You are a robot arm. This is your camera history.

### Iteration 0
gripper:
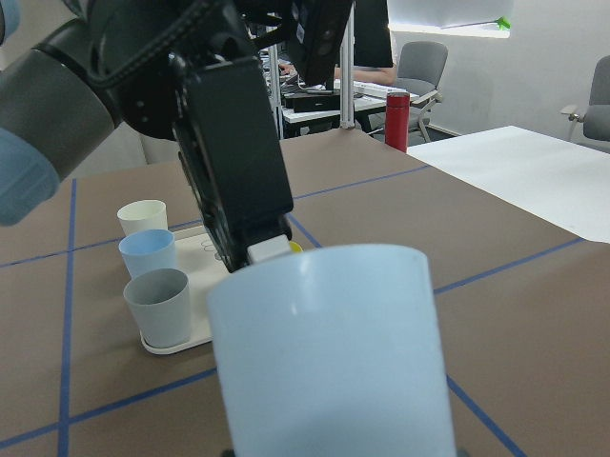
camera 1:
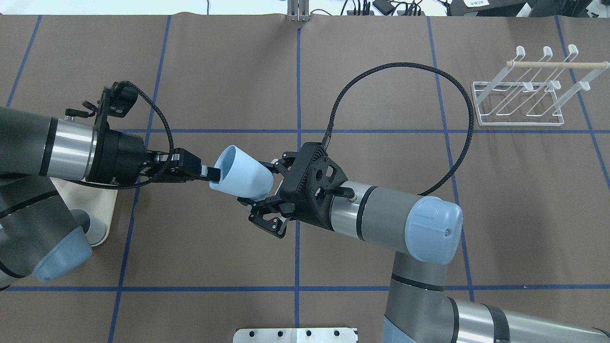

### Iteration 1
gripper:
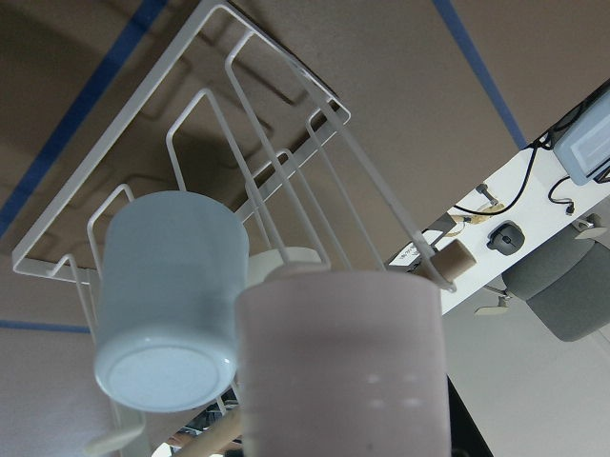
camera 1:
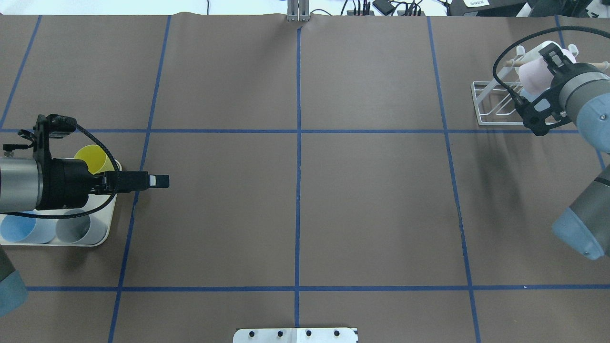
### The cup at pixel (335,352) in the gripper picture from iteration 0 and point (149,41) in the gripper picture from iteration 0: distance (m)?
around 0.151 m


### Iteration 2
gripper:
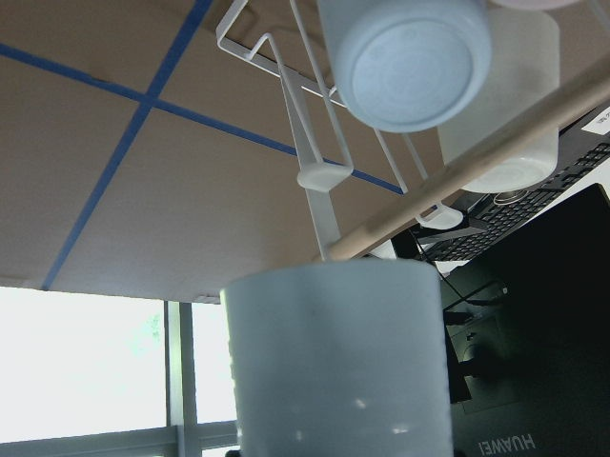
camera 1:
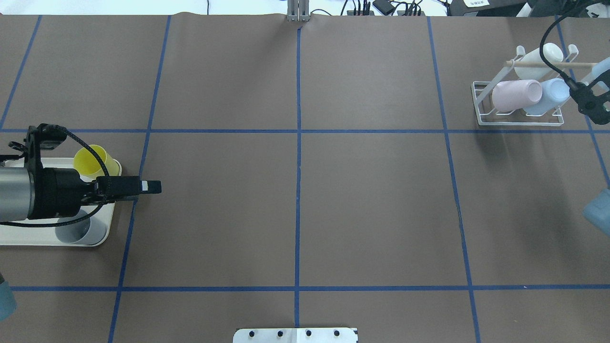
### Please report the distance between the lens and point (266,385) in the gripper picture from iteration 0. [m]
around 0.146 m

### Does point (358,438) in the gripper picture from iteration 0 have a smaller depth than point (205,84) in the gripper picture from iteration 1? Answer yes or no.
yes

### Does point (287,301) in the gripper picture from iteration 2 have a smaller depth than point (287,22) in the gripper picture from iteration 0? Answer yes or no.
yes

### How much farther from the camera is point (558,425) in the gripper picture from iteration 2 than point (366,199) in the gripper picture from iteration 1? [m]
0.111 m

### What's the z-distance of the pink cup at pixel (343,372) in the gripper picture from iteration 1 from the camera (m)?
around 0.108 m

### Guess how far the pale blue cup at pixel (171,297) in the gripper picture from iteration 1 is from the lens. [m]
around 0.175 m

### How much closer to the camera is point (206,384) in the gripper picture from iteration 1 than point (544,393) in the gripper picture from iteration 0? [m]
0.281 m

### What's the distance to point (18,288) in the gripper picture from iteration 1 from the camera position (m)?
around 0.331 m

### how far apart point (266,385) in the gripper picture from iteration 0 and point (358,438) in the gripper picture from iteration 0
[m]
around 0.034 m

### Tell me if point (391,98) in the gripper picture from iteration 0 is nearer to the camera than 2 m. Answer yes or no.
yes

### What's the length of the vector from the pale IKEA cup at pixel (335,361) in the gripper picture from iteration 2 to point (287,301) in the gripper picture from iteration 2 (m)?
around 0.019 m

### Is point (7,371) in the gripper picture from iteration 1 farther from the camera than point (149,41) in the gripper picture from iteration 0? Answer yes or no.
yes

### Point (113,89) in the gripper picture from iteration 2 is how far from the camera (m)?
around 0.341 m

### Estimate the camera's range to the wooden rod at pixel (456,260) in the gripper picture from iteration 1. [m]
around 0.180 m

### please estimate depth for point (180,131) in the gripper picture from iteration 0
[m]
around 0.211 m

